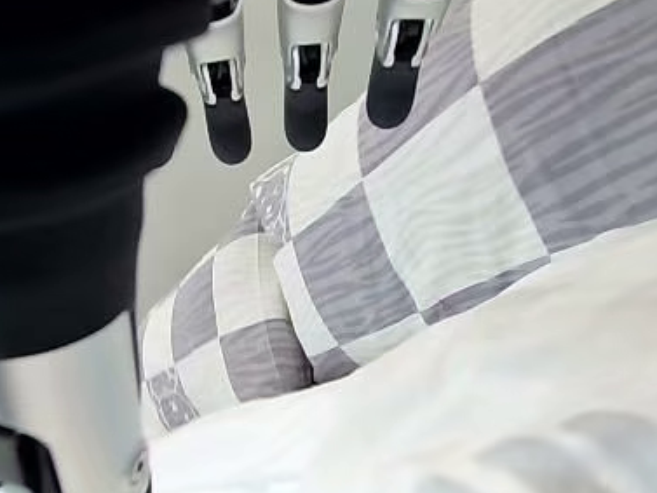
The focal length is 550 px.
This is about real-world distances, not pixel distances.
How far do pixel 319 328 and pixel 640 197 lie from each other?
1.196ft

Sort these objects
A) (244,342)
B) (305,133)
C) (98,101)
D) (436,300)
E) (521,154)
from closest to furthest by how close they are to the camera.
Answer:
(98,101) → (305,133) → (521,154) → (436,300) → (244,342)

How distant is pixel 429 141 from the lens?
19.84 inches

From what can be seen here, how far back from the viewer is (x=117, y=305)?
66mm

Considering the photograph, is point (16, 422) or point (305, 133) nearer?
point (16, 422)

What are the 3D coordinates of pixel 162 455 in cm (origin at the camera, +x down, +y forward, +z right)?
(24.6, 60.6, -19.3)

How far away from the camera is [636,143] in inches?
15.98

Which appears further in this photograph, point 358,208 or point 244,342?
point 244,342

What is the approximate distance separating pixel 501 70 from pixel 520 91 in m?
0.023

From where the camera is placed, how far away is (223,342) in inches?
30.31

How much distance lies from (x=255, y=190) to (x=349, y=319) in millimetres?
263

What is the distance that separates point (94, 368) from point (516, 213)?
0.433 meters

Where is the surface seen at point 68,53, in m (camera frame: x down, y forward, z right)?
(-0.018, 0.050, -0.024)

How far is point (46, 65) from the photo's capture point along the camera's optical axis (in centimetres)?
4.9

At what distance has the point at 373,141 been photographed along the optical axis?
558 mm

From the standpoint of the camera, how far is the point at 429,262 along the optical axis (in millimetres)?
527

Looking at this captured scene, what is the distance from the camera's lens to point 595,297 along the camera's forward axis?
28.2cm

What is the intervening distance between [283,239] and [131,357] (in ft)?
2.077

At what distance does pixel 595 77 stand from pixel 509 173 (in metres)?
0.081

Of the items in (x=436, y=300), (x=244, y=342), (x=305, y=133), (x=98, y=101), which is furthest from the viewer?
(x=244, y=342)

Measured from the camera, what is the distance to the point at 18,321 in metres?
0.057

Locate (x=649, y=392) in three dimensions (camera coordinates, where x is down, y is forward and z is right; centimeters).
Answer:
(5.5, 22.0, 11.8)

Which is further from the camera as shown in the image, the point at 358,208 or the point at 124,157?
the point at 358,208
